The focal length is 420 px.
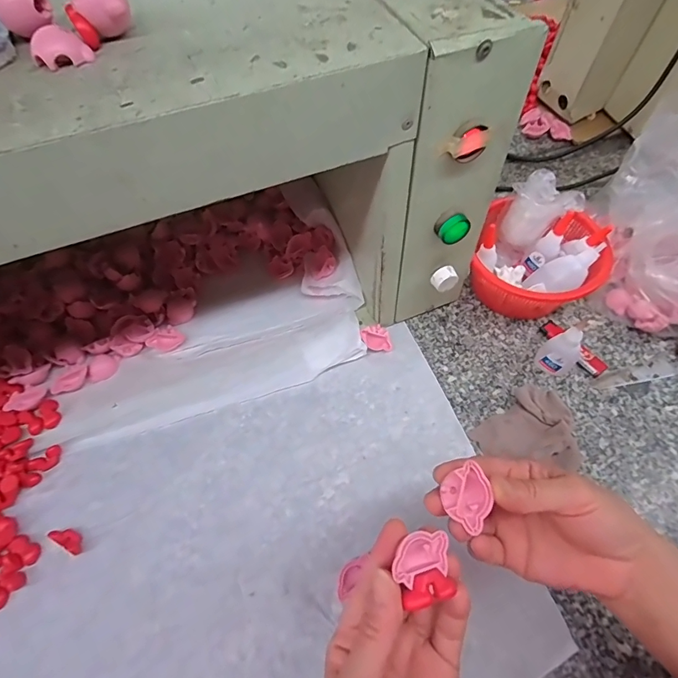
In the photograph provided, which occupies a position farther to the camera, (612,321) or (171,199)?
(612,321)

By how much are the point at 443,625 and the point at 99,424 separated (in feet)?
1.189

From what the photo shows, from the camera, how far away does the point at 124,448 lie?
417 mm

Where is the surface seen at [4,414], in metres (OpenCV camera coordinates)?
(-0.325, 0.073, 0.406)

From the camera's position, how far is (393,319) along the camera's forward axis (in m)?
0.472

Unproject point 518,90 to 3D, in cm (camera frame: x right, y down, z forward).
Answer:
(12.2, -16.9, 28.4)

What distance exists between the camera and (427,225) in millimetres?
367

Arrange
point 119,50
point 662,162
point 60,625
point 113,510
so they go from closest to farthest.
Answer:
point 119,50
point 60,625
point 113,510
point 662,162

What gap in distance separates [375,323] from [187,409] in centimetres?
22.1

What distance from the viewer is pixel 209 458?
1.337 feet

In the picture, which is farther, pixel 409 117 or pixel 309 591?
pixel 309 591

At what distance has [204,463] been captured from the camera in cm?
40.5

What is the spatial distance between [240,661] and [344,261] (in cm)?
37.8

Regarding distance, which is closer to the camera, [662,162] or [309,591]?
[309,591]

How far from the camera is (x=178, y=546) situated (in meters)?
0.365

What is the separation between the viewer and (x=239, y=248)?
1.690ft

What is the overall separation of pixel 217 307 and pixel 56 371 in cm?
17.5

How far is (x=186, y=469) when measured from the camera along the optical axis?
1.322 feet

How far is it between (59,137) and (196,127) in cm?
6.6

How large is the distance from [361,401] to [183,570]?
0.220m

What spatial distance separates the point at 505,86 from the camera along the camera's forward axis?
27.7 cm

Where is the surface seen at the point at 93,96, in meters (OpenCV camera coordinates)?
(-0.129, -0.127, 0.219)

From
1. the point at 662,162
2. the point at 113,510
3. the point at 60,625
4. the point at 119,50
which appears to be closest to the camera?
the point at 119,50
